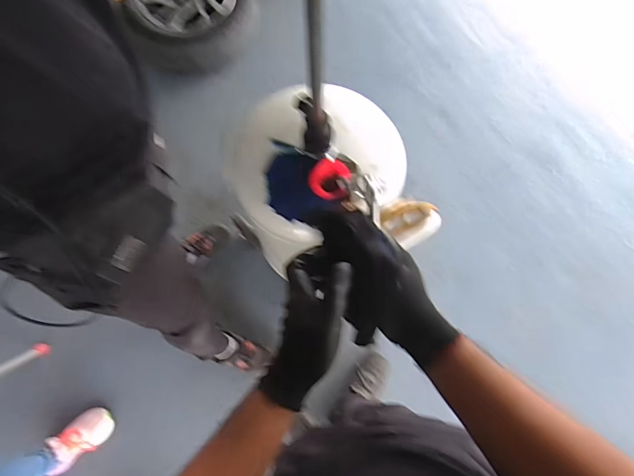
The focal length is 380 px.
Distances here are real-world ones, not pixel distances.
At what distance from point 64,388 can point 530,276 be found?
1800mm

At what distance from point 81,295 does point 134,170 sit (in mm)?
207

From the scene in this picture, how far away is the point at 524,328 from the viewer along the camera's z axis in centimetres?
151.8

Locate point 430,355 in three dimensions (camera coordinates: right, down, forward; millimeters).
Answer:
(117, 121, 395)

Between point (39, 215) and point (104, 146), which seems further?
point (104, 146)

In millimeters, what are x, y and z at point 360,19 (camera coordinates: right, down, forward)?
(216, -1087, 1898)

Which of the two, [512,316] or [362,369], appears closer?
[362,369]

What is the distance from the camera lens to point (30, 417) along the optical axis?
1276mm

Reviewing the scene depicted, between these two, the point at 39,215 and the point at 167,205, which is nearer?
the point at 39,215

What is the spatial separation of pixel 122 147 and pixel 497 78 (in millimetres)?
1853

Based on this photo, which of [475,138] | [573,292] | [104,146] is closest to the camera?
[104,146]

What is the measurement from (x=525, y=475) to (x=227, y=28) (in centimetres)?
207.5

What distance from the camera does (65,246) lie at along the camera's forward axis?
52.1 cm

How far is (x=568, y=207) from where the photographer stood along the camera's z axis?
1565 mm

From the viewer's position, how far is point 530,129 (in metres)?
1.760

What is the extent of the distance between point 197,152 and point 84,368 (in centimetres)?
103.1

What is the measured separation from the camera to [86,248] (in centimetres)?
54.0

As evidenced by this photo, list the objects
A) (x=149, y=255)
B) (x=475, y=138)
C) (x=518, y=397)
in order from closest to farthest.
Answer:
(x=518, y=397) → (x=149, y=255) → (x=475, y=138)

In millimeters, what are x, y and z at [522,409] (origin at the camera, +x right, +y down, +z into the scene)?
(184, 154, 342)

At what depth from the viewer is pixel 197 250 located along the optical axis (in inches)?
55.07

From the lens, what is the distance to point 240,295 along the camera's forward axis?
1433mm

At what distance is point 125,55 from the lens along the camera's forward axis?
56.6 cm

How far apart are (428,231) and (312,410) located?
87.2cm
